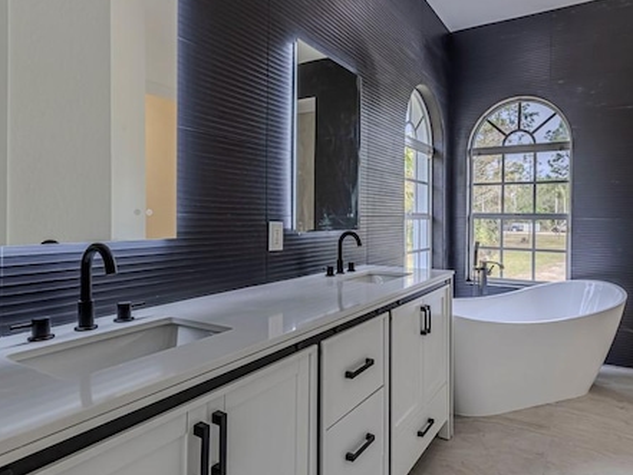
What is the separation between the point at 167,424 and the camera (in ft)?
2.58

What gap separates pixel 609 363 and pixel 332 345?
123 inches

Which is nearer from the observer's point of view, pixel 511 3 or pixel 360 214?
pixel 360 214

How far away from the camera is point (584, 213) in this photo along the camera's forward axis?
327cm

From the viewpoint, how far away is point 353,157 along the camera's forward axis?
7.74 ft

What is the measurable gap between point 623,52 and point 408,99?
1.76 m

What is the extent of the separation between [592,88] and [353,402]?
128 inches

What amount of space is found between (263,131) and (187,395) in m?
1.20

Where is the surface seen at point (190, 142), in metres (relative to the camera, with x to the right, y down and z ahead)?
(-0.41, -0.31, 1.47)

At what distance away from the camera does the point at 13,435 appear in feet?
1.94

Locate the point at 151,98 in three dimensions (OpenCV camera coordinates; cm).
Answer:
(-48, -41, 133)

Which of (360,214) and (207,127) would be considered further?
(360,214)

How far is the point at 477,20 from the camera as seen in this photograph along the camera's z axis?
11.7ft

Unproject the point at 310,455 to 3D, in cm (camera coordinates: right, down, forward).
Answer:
(-1, 56, 117)

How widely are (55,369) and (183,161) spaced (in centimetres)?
70

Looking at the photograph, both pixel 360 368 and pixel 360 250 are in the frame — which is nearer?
pixel 360 368

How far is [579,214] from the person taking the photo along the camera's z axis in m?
3.30

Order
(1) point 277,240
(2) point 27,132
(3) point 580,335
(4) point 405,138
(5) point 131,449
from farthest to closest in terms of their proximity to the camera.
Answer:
(4) point 405,138, (3) point 580,335, (1) point 277,240, (2) point 27,132, (5) point 131,449

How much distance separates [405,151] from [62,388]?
9.00ft

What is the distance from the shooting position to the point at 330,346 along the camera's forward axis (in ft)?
3.99

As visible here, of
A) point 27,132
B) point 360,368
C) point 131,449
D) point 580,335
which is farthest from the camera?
point 580,335

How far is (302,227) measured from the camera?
6.57ft

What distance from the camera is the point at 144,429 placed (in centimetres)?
75
